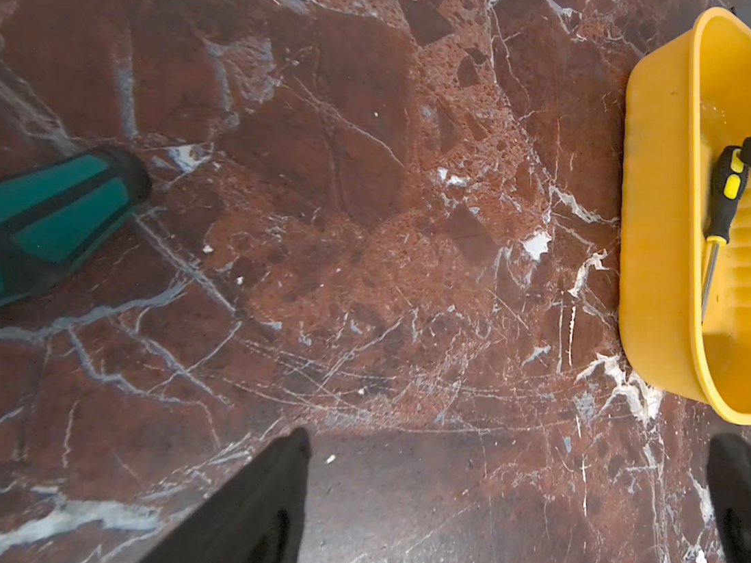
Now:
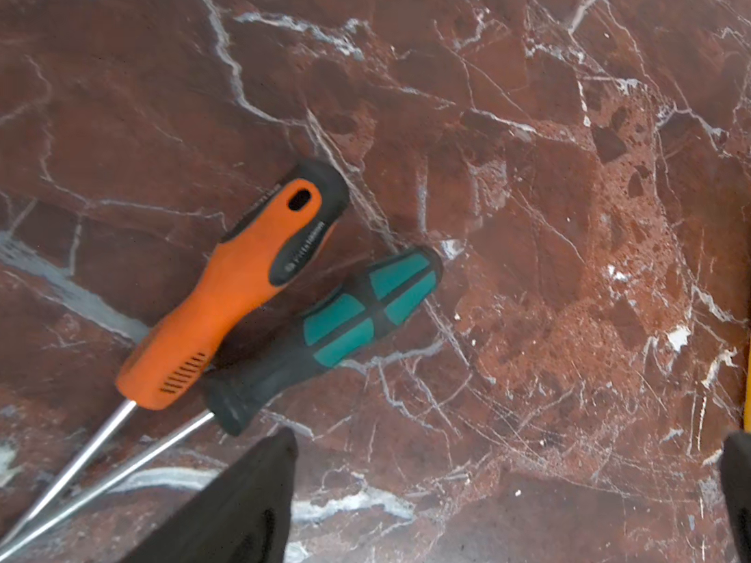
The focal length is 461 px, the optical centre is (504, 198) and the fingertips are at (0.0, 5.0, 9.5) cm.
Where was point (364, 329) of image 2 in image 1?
out of view
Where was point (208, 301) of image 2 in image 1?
out of view
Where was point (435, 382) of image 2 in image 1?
[177, 340]
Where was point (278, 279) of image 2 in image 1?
out of view
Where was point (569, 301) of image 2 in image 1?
[386, 215]
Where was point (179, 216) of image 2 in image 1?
out of view
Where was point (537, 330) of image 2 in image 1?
[341, 255]
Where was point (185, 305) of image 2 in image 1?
out of view
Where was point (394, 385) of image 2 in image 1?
[102, 354]
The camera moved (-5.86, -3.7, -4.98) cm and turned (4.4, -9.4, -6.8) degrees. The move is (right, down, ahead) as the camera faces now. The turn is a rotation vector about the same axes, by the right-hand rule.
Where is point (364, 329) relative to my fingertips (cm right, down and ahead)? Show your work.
In image 1: out of view, so can't triangulate
Estimated depth ≈ 18.5 cm
Right of the camera ≈ -5.6 cm
Down from the camera ≈ 4.9 cm
Offset = (right, down, depth) - fingertips = (-5.6, 4.9, 18.5) - (0.0, 5.0, 9.5) = (-5.6, -0.1, 9.0) cm
Between the fingers? no
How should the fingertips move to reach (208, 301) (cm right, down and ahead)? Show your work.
In image 1: out of view, so can't triangulate
Estimated depth ≈ 16.7 cm
Right of the camera ≈ -10.7 cm
Down from the camera ≈ 3.5 cm
Offset = (right, down, depth) - fingertips = (-10.7, 3.5, 16.7) - (0.0, 5.0, 9.5) = (-10.7, -1.5, 7.2) cm
Between the fingers? no
